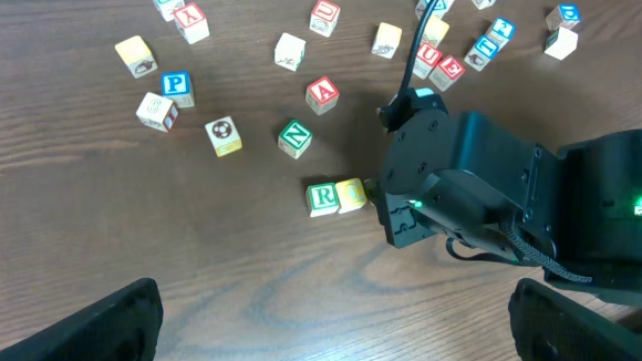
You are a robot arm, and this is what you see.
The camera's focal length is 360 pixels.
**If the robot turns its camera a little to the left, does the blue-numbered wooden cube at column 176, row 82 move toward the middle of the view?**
yes

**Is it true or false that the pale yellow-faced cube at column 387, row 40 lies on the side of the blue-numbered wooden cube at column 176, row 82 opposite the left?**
true

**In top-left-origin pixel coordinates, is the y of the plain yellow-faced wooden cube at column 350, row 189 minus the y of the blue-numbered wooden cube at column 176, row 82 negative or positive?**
positive

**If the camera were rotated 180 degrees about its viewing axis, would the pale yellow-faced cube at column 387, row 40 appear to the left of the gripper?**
yes

